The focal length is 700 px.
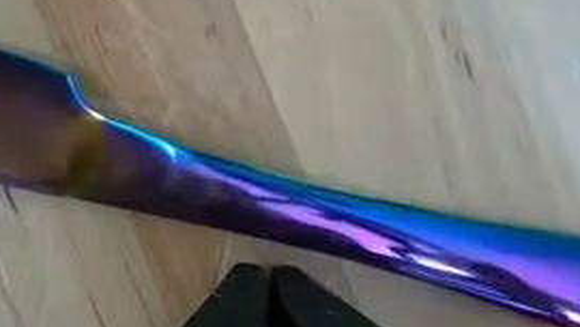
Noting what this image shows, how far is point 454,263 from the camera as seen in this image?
101mm

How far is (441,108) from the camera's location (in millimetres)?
103

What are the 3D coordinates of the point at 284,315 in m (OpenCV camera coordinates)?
(-0.001, 0.019, 0.089)

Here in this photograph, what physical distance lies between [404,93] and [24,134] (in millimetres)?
53

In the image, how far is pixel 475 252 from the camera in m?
0.101

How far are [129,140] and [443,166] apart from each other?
45 mm

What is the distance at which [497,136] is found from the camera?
0.105 metres

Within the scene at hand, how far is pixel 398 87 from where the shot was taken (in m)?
0.102

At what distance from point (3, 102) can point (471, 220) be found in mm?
68

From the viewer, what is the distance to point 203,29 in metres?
0.097

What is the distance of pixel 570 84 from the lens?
4.22 inches

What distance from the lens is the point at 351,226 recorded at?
0.320 feet

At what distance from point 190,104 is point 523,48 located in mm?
49

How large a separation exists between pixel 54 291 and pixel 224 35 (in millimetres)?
43

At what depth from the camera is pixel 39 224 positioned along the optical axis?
94mm

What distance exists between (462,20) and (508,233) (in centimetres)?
3.1

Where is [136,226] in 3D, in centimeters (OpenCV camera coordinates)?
(-2.2, 0.9, 9.6)

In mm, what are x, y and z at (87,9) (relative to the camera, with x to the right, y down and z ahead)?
(-28, -21, 94)
